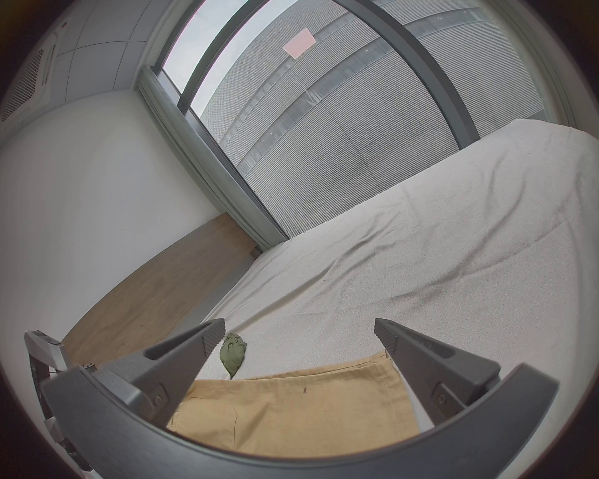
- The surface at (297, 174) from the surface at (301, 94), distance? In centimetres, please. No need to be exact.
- 51 cm or so.
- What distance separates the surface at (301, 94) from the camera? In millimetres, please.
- Approximately 768 mm.
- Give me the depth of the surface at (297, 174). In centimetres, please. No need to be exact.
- Somewhere near 104 cm.
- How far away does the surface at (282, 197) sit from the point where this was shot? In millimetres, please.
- 1163 mm or so.
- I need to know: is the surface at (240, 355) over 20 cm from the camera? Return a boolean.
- true
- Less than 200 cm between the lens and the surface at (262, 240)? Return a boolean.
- true
